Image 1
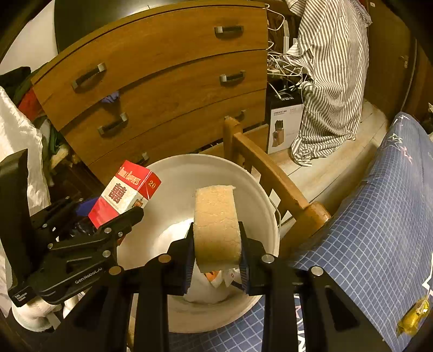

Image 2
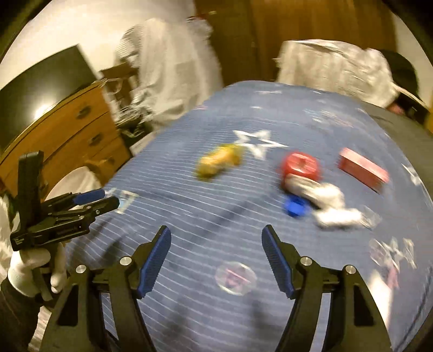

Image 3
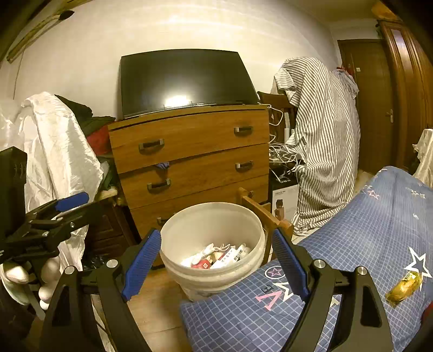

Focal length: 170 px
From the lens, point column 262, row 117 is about 77 cm away.
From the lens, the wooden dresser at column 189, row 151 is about 69 cm away.
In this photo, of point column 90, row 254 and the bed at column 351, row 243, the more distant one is point column 90, row 254.
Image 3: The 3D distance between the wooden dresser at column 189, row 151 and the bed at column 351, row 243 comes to 66 cm.
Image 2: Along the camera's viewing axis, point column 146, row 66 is 99 cm out.
